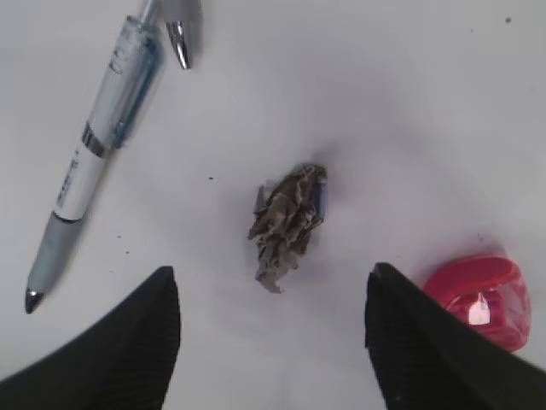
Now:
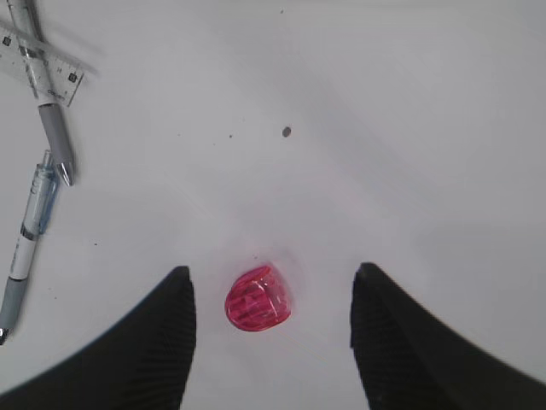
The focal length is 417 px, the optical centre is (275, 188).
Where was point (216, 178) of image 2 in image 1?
[457, 98]
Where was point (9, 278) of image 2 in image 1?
[54, 216]
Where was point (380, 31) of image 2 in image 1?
out of view
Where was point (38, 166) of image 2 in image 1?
[130, 20]
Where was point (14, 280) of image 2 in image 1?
[61, 220]
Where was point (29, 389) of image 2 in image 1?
on the gripper
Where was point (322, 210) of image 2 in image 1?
out of view
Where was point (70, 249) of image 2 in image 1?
[163, 181]
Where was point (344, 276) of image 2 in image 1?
out of view
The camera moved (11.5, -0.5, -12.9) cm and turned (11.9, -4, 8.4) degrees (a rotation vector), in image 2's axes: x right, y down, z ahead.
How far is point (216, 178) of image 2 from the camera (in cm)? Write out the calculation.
In image 1: (457, 98)
Lens distortion: small
Corrected for the turn = (457, 98) rotated by (-11.9, 4, -8.4) degrees = (478, 157)
Shift in x = 478 - 216 = 262 px
Pixels from centre = 478 - 275 = 203 px
Depth = (focal length · move right - pixels from centre · move ahead) / shift = (417 · 11.5 - 203 · (-12.9)) / 262 = (4795.5 - (-2618.7)) / 262 = 7414.2 / 262 = 28.3 cm
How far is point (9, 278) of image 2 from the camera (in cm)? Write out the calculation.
In image 1: (54, 216)
Lens distortion: small
Corrected for the turn = (54, 216) rotated by (-11.9, 4, -8.4) degrees = (94, 334)
Shift in x = 94 - 9 = 85 px
Pixels from centre = 94 - 275 = -181 px
Depth = (focal length · move right - pixels from centre · move ahead) / shift = (417 · 11.5 - (-181) · (-12.9)) / 85 = (4795.5 - 2334.9) / 85 = 2460.6 / 85 = 28.9 cm
